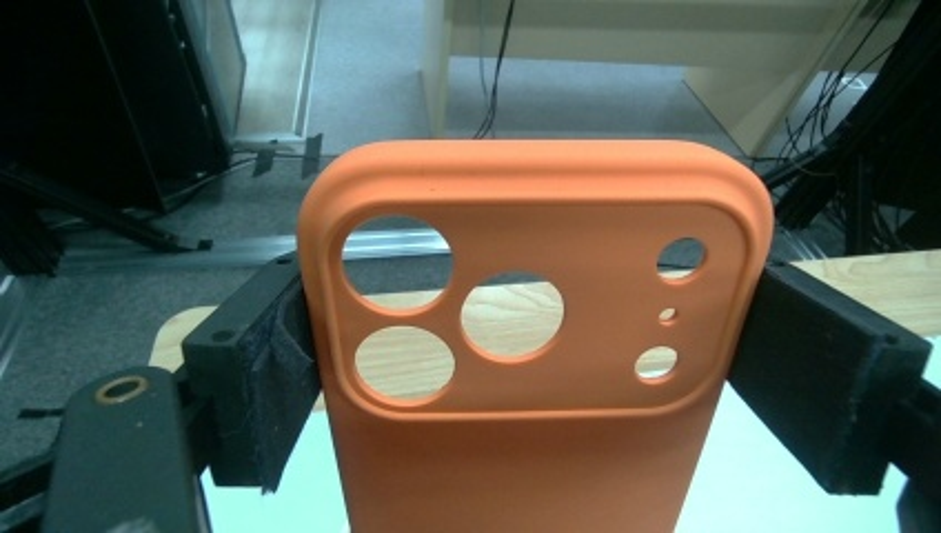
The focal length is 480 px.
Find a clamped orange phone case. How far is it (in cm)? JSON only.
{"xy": [551, 445], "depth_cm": 8.5}
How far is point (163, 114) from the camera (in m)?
1.17
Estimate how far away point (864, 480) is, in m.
0.07
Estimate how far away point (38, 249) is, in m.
1.05
